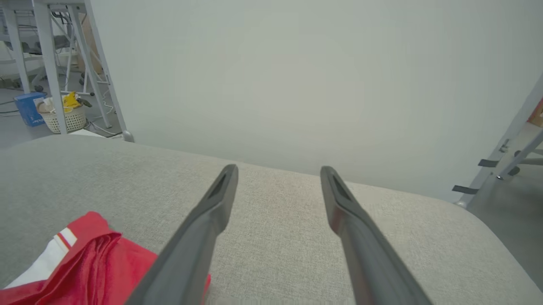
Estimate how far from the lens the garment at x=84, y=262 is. 19.1 centimetres
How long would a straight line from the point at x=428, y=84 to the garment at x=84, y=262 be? 66.4 centimetres
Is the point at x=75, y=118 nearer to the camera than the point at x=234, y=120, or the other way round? the point at x=234, y=120
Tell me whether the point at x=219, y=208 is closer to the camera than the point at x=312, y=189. yep
